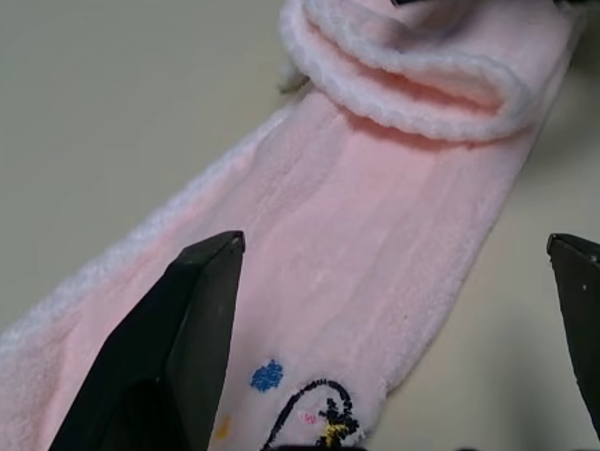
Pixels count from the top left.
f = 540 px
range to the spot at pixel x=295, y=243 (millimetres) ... 194
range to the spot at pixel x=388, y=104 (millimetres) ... 208
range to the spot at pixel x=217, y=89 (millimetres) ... 285
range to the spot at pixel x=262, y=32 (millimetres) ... 316
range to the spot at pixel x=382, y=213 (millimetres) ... 193
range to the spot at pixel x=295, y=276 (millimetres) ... 185
